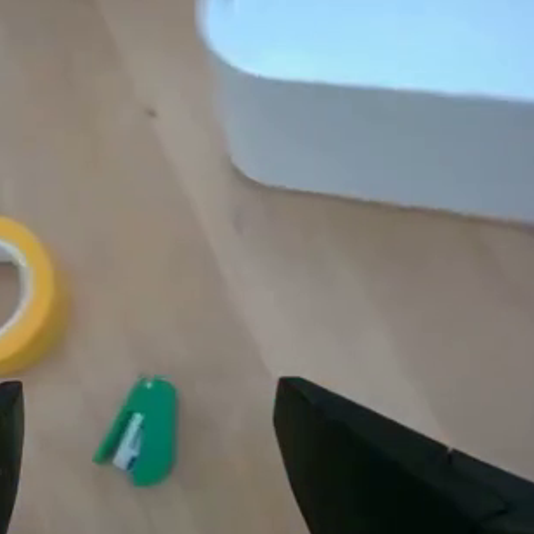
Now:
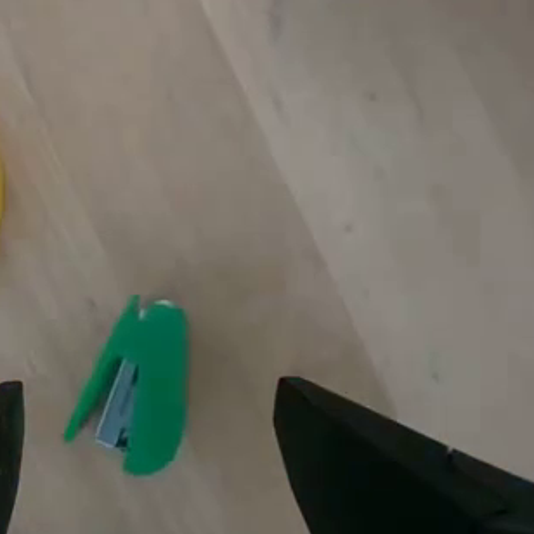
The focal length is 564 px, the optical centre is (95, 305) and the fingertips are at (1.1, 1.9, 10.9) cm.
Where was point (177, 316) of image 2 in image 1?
[171, 388]
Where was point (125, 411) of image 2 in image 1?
[134, 446]
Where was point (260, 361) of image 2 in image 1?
[223, 424]
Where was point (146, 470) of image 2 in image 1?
[146, 483]
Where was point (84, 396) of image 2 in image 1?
[106, 437]
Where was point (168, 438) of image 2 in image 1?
[163, 464]
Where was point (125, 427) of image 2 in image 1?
[134, 456]
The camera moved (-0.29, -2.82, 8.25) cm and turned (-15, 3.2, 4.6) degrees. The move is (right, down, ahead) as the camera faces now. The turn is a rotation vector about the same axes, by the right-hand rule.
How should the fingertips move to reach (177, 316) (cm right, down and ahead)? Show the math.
In image 1: (171, 388)
Lens distortion: small
Corrected for the turn = (171, 388) rotated by (15, -3.2, -4.6) degrees = (139, 234)
Parallax in y = 234 − 316 = -82 px
Pixels from centre = 234 − 305 = -71 px
Depth = (focal length × move down − pixels from centre × move ahead) / parallax = (564 × (-2.82) − (-71) × 8.25) / (-82) = (-1590.48 − (-585.75)) / (-82) = -1004.73 / (-82) = 12.3 cm
Right of the camera = (x − centre x) × depth / focal length = (177 − 95) × 12.3 / 564 = 1.8 cm
Down from the camera = (y − centre y) × depth / focal length = (316 − 305) × 12.3 / 564 = 0.2 cm
From the fingertips = (right, down, depth) − fingertips = (1.8, 0.2, 12.3) − (1.1, 1.9, 10.9) = (0.7, -1.7, 1.4) cm
Between the fingers? no
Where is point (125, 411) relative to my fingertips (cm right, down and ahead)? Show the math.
In image 1: (134, 446)
Lens distortion: small
Corrected for the turn = (134, 446) rotated by (15, -3.2, -4.6) degrees = (107, 293)
Parallax in y = 293 − 411 = -118 px
Pixels from centre = 293 − 305 = -12 px
Depth = (focal length × move down − pixels from centre × move ahead) / parallax = (564 × (-2.82) − (-12) × 8.25) / (-118) = (-1590.48 − (-99)) / (-118) = -1491.48 / (-118) = 12.6 cm
Right of the camera = (x − centre x) × depth / focal length = (125 − 95) × 12.6 / 564 = 0.7 cm
Down from the camera = (y − centre y) × depth / focal length = (411 − 305) × 12.6 / 564 = 2.4 cm
From the fingertips = (right, down, depth) − fingertips = (0.7, 2.4, 12.6) − (1.1, 1.9, 10.9) = (-0.4, 0.5, 1.7) cm
Between the fingers? maybe
